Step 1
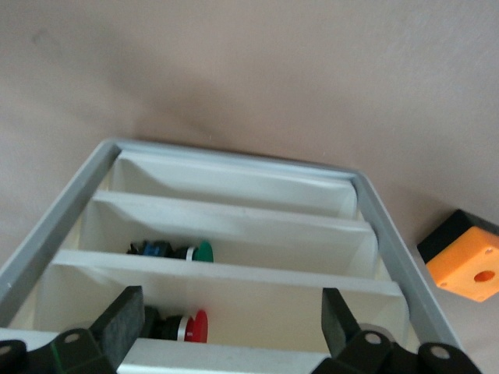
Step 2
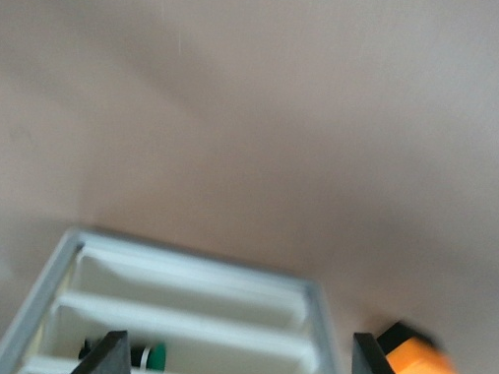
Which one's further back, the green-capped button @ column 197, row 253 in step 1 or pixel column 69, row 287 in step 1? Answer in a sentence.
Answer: Of the green-capped button @ column 197, row 253 in step 1 and pixel column 69, row 287 in step 1, the one sitting further away is the green-capped button @ column 197, row 253 in step 1.
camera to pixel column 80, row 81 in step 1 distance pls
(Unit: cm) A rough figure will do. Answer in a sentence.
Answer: Pixel column 80, row 81 in step 1 lies at roughly 30 cm from the camera.
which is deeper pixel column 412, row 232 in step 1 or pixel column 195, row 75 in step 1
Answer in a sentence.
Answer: Looking at pixel column 412, row 232 in step 1 and pixel column 195, row 75 in step 1, the one further back is pixel column 412, row 232 in step 1.
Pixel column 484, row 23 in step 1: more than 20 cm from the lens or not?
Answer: Yes
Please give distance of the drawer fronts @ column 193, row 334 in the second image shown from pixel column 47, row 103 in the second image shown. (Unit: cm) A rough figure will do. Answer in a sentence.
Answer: The distance separating the drawer fronts @ column 193, row 334 in the second image shown and pixel column 47, row 103 in the second image shown is roughly 25 cm.
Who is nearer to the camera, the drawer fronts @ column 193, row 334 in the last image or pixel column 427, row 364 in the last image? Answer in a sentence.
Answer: Checking the drawer fronts @ column 193, row 334 in the last image against pixel column 427, row 364 in the last image, the one with less depth is the drawer fronts @ column 193, row 334 in the last image.
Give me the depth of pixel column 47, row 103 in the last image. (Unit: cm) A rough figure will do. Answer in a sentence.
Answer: Pixel column 47, row 103 in the last image is at a depth of 35 cm.
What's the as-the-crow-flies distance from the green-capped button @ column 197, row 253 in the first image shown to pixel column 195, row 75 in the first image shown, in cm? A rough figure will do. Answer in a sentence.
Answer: distance from the green-capped button @ column 197, row 253 in the first image shown to pixel column 195, row 75 in the first image shown is roughly 17 cm
